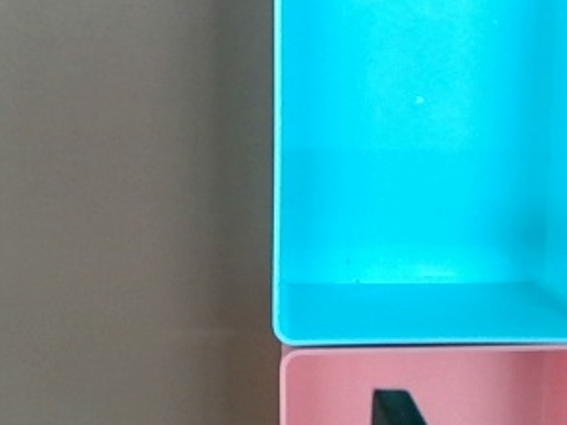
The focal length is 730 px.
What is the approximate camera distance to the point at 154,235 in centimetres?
59.9

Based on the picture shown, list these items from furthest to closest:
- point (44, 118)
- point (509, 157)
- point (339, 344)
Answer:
point (509, 157), point (44, 118), point (339, 344)

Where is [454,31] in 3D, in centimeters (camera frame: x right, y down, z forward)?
(13.4, -14.4, 58.3)

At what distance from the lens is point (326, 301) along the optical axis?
58.9cm

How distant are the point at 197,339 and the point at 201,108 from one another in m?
0.193

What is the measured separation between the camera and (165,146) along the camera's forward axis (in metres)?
0.584

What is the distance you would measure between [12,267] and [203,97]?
21.2 centimetres

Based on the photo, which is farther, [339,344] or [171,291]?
[171,291]

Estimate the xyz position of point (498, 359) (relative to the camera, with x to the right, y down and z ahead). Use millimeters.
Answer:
(177, 121, 644)

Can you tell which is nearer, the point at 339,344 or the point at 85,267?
the point at 339,344

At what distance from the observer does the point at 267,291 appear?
61.8 cm

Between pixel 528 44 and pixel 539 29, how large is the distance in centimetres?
1.5

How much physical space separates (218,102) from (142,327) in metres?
0.198

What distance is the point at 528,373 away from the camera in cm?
64.8

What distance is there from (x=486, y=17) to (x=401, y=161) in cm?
13.1

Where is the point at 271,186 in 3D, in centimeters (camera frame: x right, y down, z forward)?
(-1.1, -2.2, 59.9)

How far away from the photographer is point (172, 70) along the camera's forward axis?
22.50 inches

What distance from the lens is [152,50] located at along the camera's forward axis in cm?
56.7

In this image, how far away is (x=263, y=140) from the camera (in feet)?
1.936

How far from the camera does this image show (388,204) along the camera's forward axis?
2.001 ft

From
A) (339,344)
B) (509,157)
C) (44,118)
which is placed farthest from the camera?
(509,157)

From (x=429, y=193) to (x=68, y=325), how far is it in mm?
318
